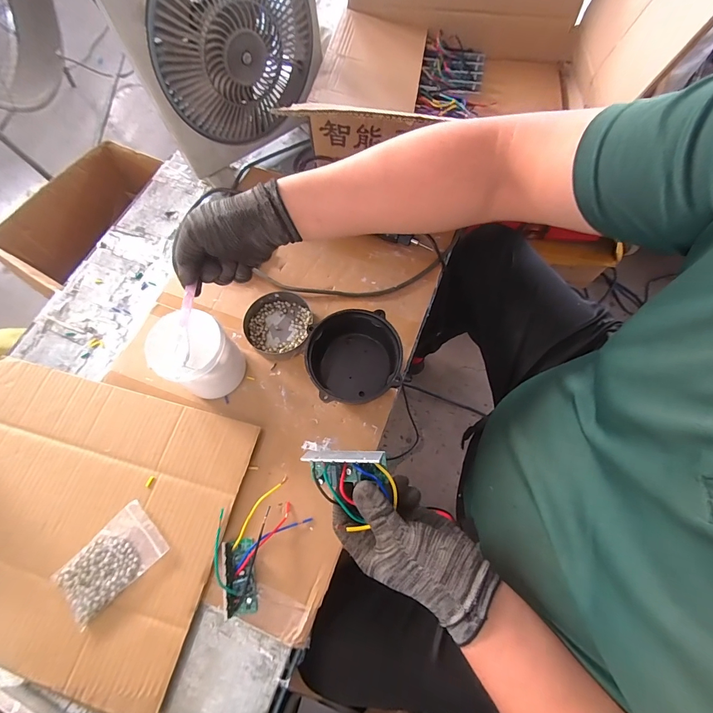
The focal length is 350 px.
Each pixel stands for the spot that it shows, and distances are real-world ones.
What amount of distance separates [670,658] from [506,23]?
97.1 cm

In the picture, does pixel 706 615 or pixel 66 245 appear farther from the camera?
pixel 66 245

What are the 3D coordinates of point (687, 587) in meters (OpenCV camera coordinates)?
(0.195, 0.136, 0.208)

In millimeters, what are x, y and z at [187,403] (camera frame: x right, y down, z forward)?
(-248, 68, 520)

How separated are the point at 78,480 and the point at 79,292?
1.077 feet

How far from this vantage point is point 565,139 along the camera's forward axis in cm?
29.3

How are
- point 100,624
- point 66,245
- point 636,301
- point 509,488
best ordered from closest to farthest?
point 509,488 < point 100,624 < point 66,245 < point 636,301

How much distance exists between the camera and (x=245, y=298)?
1.917 ft

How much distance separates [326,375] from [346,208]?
23.6cm

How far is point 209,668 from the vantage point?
1.340 feet

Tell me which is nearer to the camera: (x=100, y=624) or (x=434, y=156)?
(x=434, y=156)

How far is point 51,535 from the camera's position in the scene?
1.486ft

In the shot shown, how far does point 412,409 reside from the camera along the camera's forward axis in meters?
1.058

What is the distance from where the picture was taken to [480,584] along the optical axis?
30.7 cm

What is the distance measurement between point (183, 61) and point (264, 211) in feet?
1.164

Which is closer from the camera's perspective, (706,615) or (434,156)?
(706,615)

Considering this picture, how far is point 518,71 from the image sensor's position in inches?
28.53

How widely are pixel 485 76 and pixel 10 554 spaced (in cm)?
109.5

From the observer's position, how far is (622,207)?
0.264m

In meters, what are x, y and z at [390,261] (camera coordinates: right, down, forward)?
(0.058, -0.163, 0.607)

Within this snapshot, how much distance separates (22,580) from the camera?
434 mm

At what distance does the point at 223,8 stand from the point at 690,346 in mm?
686

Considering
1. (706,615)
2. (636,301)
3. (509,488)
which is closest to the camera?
(706,615)
